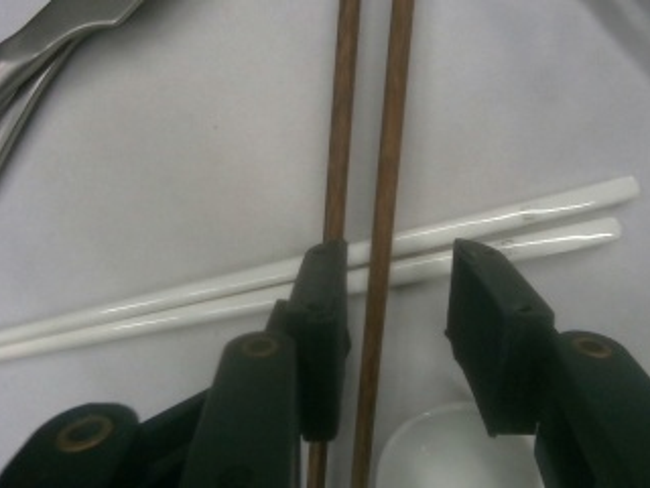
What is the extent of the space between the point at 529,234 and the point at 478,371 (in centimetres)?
6.4

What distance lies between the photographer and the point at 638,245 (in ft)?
0.406

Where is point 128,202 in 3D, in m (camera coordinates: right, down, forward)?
(-0.063, -0.013, 0.148)

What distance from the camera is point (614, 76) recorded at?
126 millimetres

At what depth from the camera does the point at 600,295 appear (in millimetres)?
125

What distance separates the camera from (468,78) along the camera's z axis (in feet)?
0.435

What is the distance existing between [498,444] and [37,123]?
179 millimetres

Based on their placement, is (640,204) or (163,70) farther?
(163,70)

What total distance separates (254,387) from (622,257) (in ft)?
0.387

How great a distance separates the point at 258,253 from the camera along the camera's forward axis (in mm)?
141

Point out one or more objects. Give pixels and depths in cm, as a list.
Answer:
- white spoon [431,452]: 13.2 cm
- white chopsticks [356,271]: 13.6 cm

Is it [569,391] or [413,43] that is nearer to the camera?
[569,391]

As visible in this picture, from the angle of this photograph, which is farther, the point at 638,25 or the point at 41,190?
the point at 41,190

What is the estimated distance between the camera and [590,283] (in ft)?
0.412

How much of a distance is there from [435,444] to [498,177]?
83mm

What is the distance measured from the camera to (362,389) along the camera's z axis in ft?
0.439

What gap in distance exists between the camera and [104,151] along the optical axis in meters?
0.150

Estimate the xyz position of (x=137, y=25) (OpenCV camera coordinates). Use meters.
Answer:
(-0.061, -0.072, 0.149)
